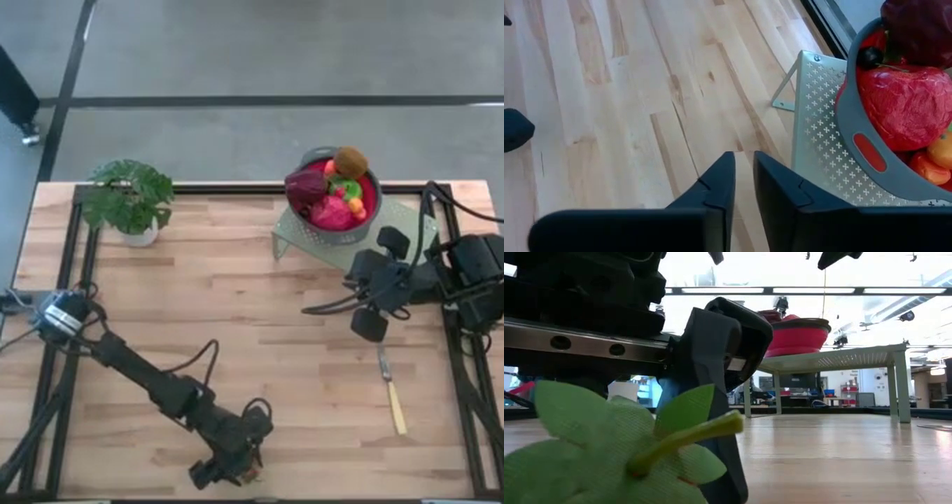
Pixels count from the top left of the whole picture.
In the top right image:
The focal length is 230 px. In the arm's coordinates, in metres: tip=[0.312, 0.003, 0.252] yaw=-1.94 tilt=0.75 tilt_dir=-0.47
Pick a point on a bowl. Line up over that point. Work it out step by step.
Bowl: at (868, 150)
Going straight down, the gripper lands at: (718, 201)
Offset right in the image ≈ 0.107 m
Offset up in the image ≈ 0.025 m
Image right, in the arm's axes = (cos(yaw), sin(yaw)) = (cos(-1.94), sin(-1.94)) = (-0.361, -0.933)
Image up, in the arm's axes = (-sin(yaw), cos(yaw)) = (0.933, -0.361)
Move = offset right × image right + offset up × image up = 0.107 × (-0.361, -0.933) + 0.025 × (0.933, -0.361) = (-0.015, -0.109) m
Target = tip + move = (0.312, 0.003) + (-0.015, -0.109) = (0.297, -0.106) m
Distance to move = √((-0.015)² + (-0.109)²) = 0.110 m
Lined up before the move (within 0.02 m)? 0.110 ≥ 0.02, so no
